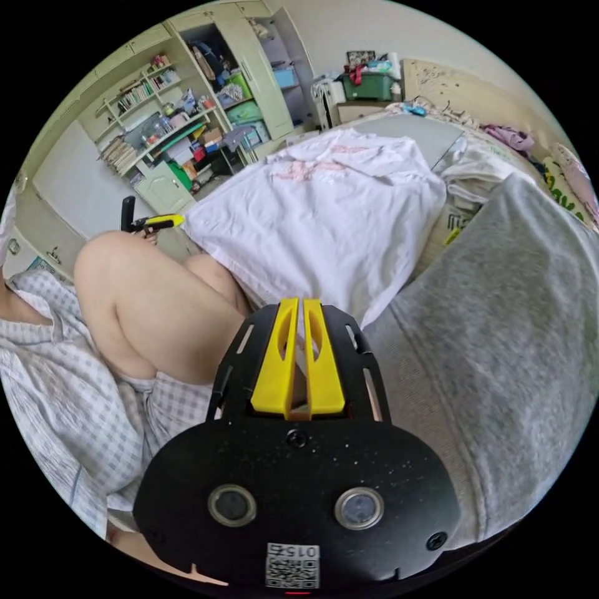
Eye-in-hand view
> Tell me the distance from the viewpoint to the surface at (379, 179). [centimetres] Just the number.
27.3
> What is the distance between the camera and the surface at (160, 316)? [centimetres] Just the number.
18.9
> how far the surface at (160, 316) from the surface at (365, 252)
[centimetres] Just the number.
28.9
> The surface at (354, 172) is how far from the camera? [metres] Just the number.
0.298
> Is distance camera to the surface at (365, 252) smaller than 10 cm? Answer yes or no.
no
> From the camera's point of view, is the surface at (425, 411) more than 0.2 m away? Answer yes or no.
no
